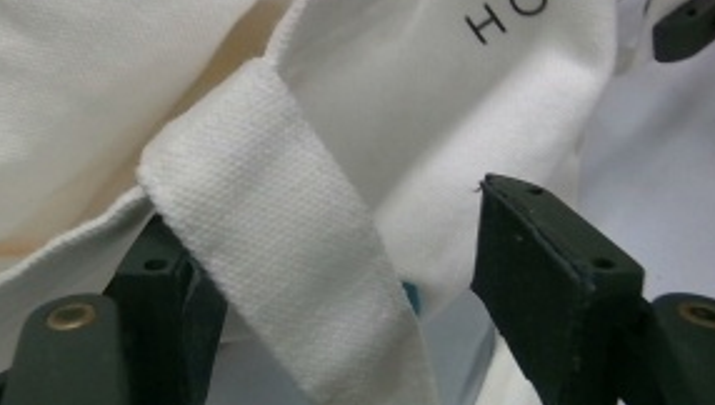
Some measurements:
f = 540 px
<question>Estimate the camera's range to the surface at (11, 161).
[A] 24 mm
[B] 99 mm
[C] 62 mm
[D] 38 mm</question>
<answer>[B]</answer>
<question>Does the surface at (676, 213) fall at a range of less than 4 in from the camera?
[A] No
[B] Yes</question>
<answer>[A]</answer>
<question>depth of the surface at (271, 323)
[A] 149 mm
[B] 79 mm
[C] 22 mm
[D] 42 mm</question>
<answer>[B]</answer>
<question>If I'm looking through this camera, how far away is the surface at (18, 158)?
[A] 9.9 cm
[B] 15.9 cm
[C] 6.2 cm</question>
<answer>[A]</answer>
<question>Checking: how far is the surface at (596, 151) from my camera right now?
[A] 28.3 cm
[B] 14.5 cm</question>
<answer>[A]</answer>
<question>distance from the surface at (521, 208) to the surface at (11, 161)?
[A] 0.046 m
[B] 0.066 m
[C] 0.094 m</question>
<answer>[C]</answer>
